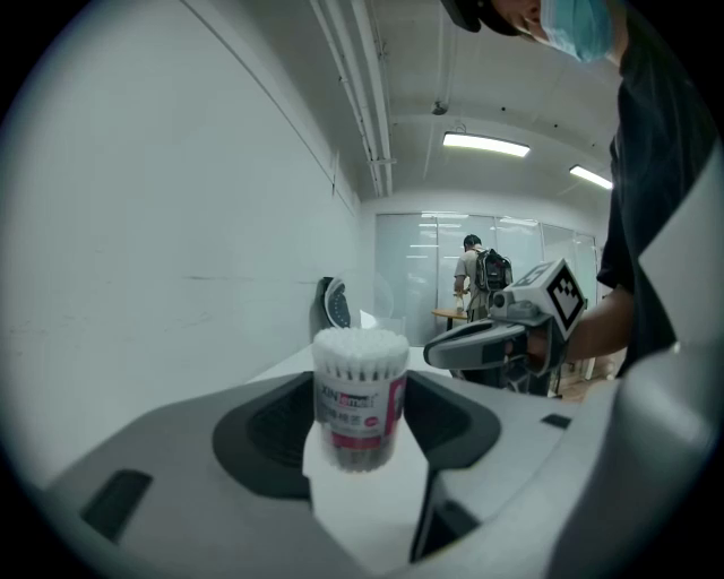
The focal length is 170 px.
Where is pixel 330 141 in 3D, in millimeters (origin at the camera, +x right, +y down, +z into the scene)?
(-325, -1590, 1486)

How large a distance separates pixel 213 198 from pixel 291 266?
0.61 m

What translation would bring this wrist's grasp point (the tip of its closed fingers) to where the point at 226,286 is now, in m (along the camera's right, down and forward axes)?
(-0.555, -0.064, 0.481)

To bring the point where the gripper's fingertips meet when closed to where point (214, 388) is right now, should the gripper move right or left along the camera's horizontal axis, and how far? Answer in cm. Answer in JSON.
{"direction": "left", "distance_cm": 58.1}

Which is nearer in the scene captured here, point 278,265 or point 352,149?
point 278,265

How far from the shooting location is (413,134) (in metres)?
2.13

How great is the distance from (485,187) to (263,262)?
3.63m

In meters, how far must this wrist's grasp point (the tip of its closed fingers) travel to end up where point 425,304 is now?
2.81

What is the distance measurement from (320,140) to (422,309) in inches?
103.94

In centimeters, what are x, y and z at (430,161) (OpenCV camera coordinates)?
(127.0, -235.6, 257.3)

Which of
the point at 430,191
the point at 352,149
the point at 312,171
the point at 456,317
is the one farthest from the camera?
the point at 430,191

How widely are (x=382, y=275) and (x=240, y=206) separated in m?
2.36

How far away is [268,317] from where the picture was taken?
0.85 meters

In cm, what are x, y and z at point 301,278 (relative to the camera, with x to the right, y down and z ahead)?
(-42.1, -7.4, 116.6)

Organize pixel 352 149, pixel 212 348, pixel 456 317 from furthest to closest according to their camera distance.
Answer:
pixel 352 149 > pixel 456 317 > pixel 212 348

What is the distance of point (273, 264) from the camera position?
2.880 feet

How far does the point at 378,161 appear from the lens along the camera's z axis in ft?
6.06

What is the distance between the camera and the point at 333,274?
1.74m

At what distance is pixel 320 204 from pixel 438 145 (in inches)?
99.53

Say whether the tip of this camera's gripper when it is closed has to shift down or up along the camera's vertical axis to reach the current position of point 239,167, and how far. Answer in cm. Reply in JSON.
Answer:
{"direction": "up", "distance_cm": 59.5}

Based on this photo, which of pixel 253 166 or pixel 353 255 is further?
pixel 353 255

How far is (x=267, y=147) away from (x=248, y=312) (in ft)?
2.90

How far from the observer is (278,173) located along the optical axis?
2.732 ft

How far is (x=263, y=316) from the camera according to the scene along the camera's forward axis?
80.3 cm

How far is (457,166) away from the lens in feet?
8.17

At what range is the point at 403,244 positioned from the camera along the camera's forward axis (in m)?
2.73

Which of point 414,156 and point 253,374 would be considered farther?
point 414,156
